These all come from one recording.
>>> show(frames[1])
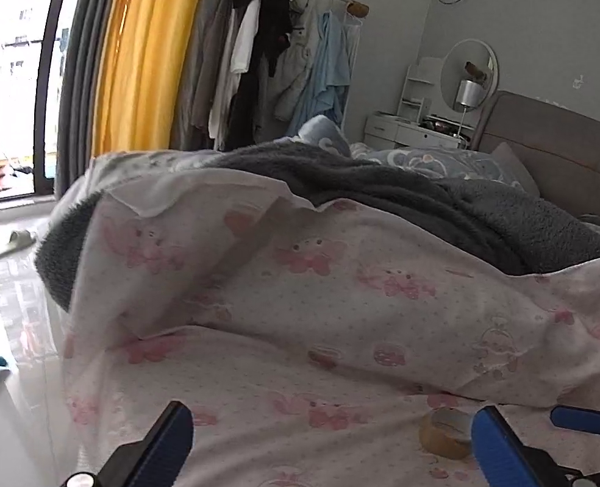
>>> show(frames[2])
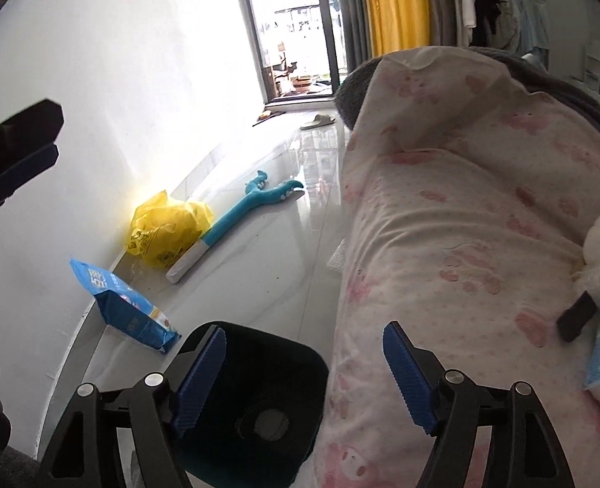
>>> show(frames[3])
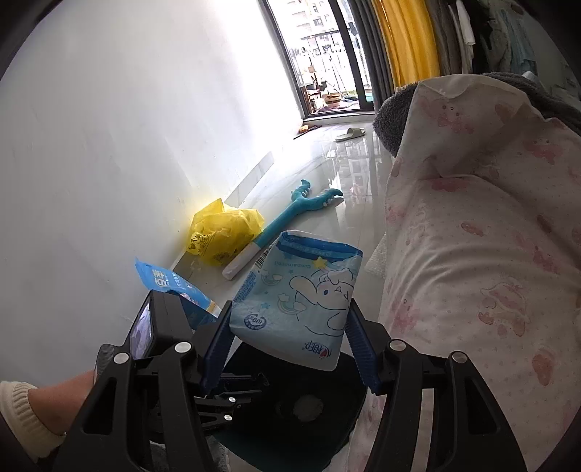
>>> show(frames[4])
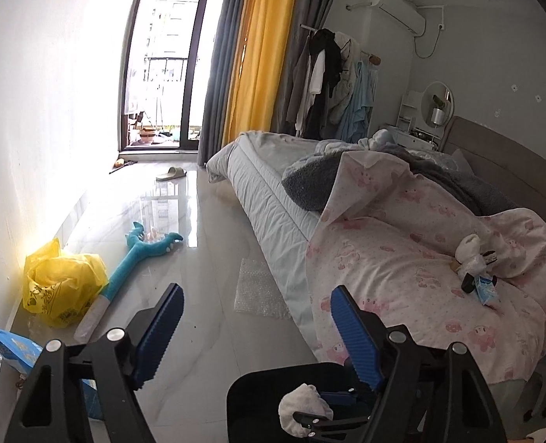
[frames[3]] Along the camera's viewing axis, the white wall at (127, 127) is 59.2cm out.
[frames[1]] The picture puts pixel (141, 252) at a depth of 29.0cm.
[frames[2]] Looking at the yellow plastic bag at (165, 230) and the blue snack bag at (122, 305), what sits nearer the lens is the blue snack bag.
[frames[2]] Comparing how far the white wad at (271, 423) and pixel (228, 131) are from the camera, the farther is pixel (228, 131).
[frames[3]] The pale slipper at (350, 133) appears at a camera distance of 150.2cm.
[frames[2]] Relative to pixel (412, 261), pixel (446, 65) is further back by 2.9cm.
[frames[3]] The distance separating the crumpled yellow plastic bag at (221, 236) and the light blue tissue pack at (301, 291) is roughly 79.0cm.
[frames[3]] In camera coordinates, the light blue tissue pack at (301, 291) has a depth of 11.4cm.
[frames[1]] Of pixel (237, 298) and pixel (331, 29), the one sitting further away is pixel (331, 29).
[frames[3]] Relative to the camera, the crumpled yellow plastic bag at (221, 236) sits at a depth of 85.2cm.
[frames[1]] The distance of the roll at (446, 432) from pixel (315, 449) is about 11.7cm.
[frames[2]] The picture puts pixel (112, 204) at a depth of 76.9cm.
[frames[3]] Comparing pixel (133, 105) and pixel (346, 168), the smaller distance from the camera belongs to pixel (133, 105).
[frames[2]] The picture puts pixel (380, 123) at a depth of 28.7cm.
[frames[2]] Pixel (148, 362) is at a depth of 60.7cm.
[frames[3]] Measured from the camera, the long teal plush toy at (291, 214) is 98.8cm away.
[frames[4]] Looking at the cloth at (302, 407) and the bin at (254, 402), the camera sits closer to the cloth.
